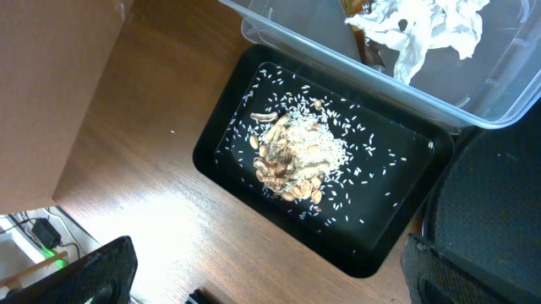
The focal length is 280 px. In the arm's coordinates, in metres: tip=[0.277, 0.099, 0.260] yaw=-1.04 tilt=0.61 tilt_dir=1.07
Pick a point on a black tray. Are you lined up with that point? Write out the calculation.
Black tray: at (353, 241)
Where the gripper would land if lowered straight down: (341, 191)
Error right in the picture ≈ 0.014 m
Error up in the picture ≈ -0.063 m
Picture right, in the arm's axes = (cos(yaw), sin(yaw)) = (cos(-1.04), sin(-1.04)) = (0.506, -0.862)
Picture up, in the arm's axes = (-sin(yaw), cos(yaw)) = (0.862, 0.506)
Move = error right * picture right + error up * picture up = 0.014 * (0.506, -0.862) + (-0.063) * (0.862, 0.506) = (-0.047, -0.044) m
New position = tip + move = (0.277, 0.099) + (-0.047, -0.044) = (0.230, 0.055) m
Distance to move = sqrt((-0.047)^2 + (-0.044)^2) = 0.064 m
Lined up (within 0.02 m)? 0.064 >= 0.02, so no
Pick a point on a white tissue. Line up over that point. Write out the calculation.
White tissue: at (444, 20)
Where the gripper would land if lowered straight down: (341, 191)
Error right in the picture ≈ 0.109 m
Error up in the picture ≈ 0.181 m
Picture right, in the arm's axes = (cos(yaw), sin(yaw)) = (cos(-1.04), sin(-1.04)) = (0.506, -0.862)
Picture up, in the arm's axes = (-sin(yaw), cos(yaw)) = (0.862, 0.506)
Move = error right * picture right + error up * picture up = 0.109 * (0.506, -0.862) + 0.181 * (0.862, 0.506) = (0.211, -0.002) m
New position = tip + move = (0.277, 0.099) + (0.211, -0.002) = (0.488, 0.097) m
Distance to move = sqrt(0.211^2 + (-0.002)^2) = 0.211 m
Lined up already (within 0.02 m)? 0.211 >= 0.02, so no
